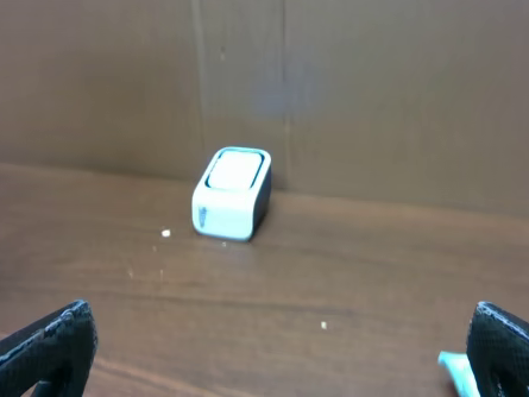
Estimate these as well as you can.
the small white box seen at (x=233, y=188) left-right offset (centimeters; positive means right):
-6.5
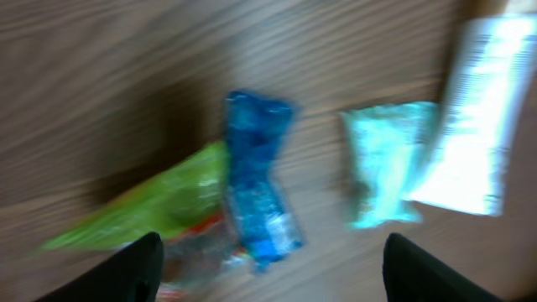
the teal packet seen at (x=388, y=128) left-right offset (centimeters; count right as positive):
+10.7
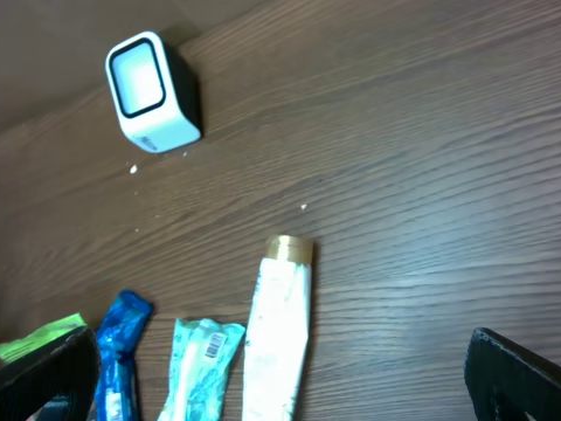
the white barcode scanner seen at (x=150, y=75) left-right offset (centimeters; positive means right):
-15.8
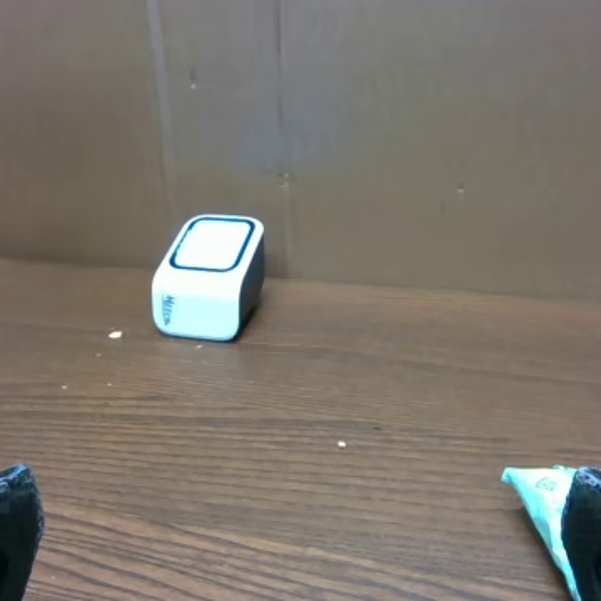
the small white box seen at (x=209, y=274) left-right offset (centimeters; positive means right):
-8.8
